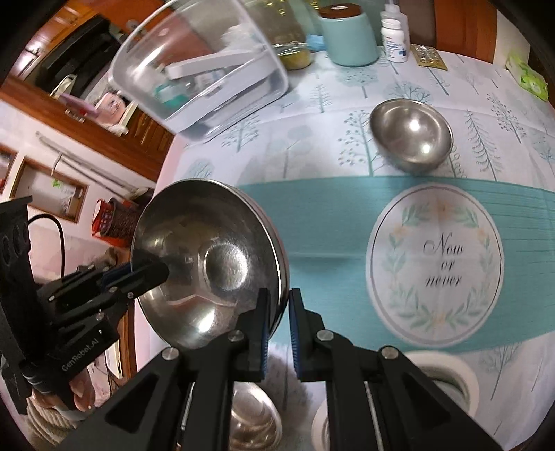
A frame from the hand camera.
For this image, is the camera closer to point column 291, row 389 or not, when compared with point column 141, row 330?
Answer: yes
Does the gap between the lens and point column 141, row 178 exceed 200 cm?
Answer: no
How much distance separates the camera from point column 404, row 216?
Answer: It's 22.9 cm away.
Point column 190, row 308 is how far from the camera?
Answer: Depth: 15.5 cm.
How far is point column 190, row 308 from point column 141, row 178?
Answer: That's roughly 133.8 cm.
